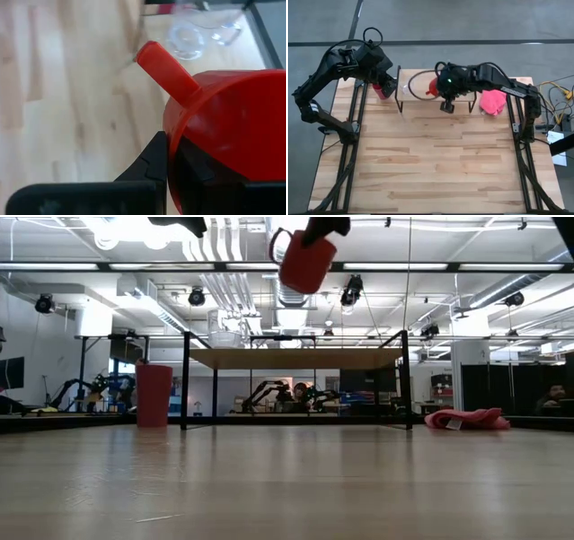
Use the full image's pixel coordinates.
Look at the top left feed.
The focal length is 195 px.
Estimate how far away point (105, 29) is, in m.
0.472
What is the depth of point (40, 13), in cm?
45.3
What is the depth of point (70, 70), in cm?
42.9
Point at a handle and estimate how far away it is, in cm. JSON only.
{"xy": [164, 68], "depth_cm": 9.3}
